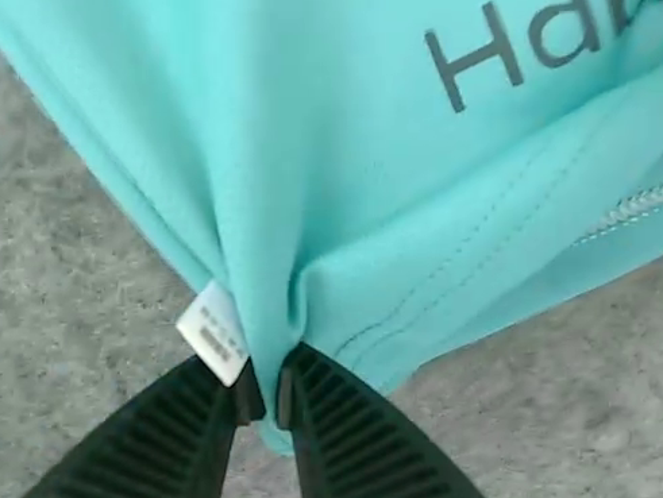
The z-distance from the camera to pixel [334, 400] is 11.0 cm.
The z-distance from the camera to pixel [115, 443] is 9.2 cm.
The z-distance from the camera to pixel [128, 2] is 13.3 cm.
